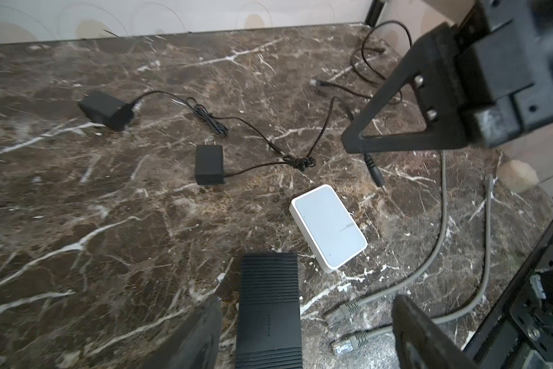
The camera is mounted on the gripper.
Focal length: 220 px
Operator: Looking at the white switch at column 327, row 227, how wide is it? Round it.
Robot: 7 cm
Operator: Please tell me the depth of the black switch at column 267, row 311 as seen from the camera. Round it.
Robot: 23 cm
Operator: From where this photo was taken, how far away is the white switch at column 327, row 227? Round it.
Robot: 30 cm
